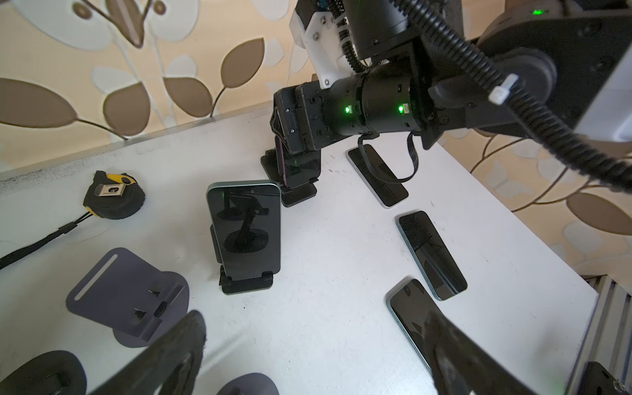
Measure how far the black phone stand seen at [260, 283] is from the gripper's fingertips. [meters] Approx. 0.244 m.
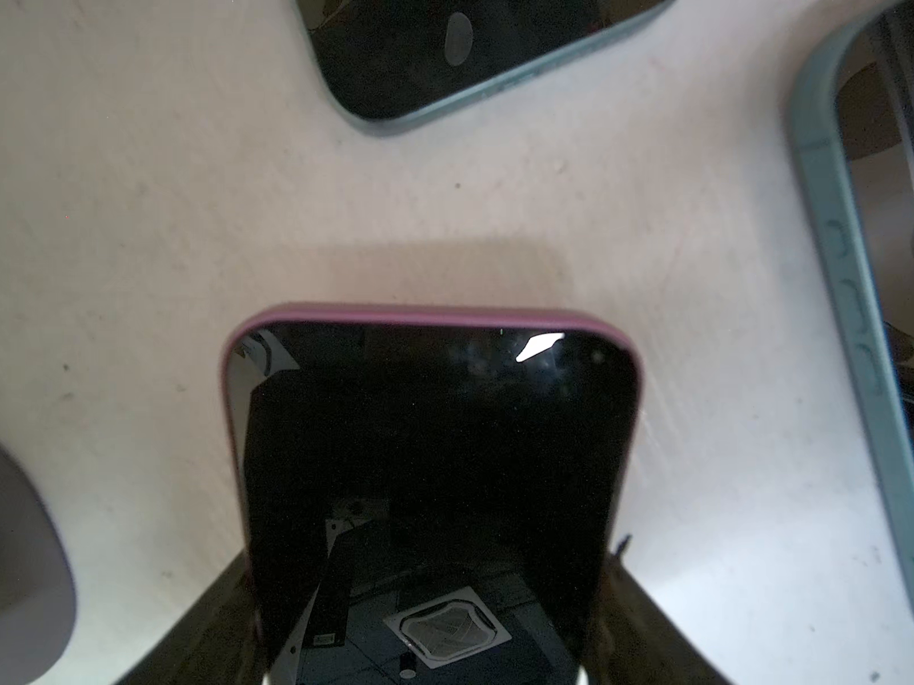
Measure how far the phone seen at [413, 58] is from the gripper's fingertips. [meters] Approx. 0.103 m.
